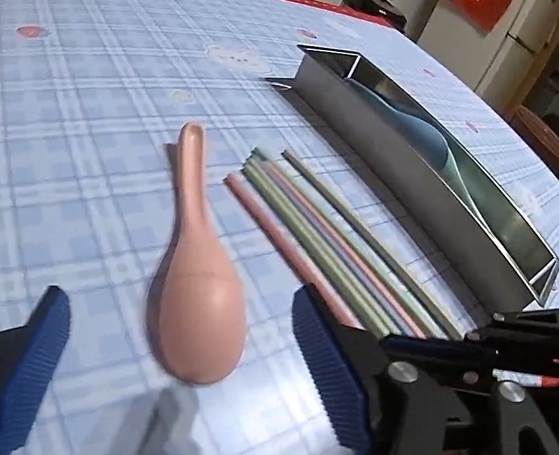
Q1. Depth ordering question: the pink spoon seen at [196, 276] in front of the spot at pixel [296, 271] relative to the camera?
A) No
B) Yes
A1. B) Yes

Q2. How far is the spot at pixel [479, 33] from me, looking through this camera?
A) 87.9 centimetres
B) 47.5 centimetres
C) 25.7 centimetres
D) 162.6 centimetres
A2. D) 162.6 centimetres

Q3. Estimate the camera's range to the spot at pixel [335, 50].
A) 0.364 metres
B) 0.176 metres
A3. A) 0.364 metres

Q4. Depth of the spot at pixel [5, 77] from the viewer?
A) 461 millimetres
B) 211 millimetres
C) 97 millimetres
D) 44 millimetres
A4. B) 211 millimetres

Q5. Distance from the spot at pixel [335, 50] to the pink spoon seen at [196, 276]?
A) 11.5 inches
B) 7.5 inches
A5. A) 11.5 inches

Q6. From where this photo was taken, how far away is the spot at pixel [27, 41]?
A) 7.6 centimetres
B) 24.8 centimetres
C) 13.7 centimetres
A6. B) 24.8 centimetres

